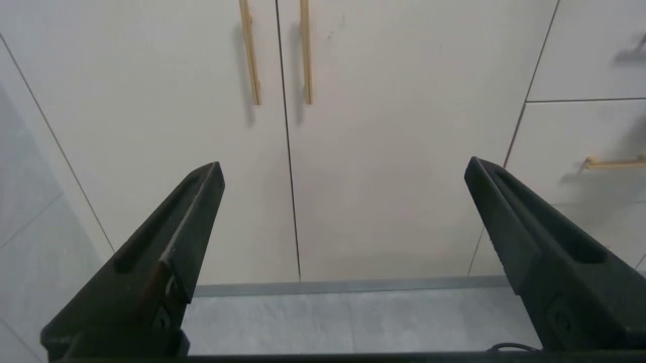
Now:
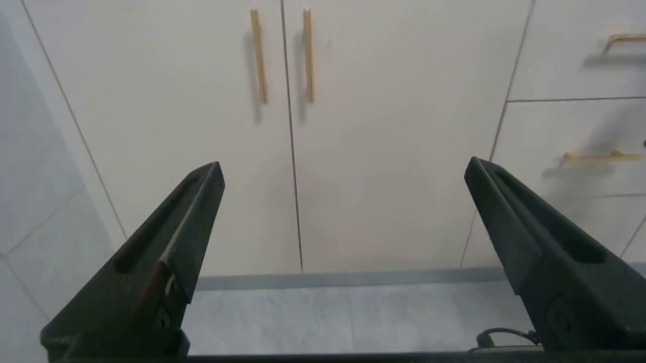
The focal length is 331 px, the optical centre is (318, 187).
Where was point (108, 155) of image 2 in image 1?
[88, 159]
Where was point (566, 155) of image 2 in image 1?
[588, 160]
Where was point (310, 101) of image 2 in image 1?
[308, 102]
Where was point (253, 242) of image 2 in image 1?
[248, 249]
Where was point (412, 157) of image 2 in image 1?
[419, 162]
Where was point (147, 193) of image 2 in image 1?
[133, 198]
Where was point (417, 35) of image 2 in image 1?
[428, 27]
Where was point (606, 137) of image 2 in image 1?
[633, 140]
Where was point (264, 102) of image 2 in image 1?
[257, 102]
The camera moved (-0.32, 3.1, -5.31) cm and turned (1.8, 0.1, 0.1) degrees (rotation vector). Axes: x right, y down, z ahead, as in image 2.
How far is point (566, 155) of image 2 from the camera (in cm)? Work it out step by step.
In image 1: (588, 160)
Lens distortion: small
Corrected for the turn = (588, 160) rotated by (-1.8, -0.1, -0.1) degrees = (586, 170)
Parallax in x = 586 - 566 = 20 px
Pixels from centre = 586 - 318 = 268 px
Depth = (focal length · move right - pixels from centre · move ahead) / parallax = (331 · (-0.32) - 268 · (-5.31)) / 20 = (-105.92 - (-1423.08)) / 20 = 1317.16 / 20 = 65.9 cm
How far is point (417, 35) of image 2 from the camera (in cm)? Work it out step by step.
In image 1: (428, 27)
Lens distortion: small
Corrected for the turn = (428, 27) rotated by (-1.8, -0.1, -0.1) degrees = (426, 40)
Parallax in x = 426 - 417 = 9 px, too small to triangulate
Estimated depth ≈ 52.8 cm
